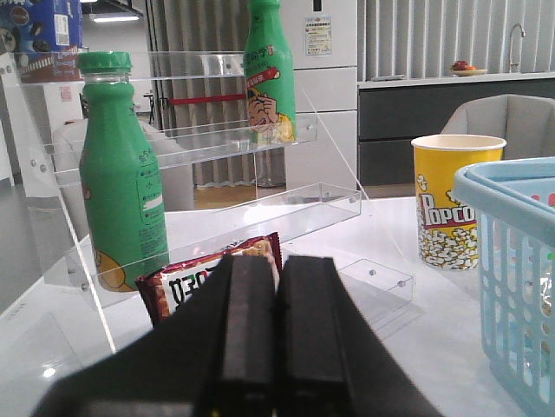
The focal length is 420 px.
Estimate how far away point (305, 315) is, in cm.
8.4
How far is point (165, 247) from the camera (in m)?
0.397
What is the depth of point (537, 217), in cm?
27.2
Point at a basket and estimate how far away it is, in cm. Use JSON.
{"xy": [512, 261], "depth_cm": 33.9}
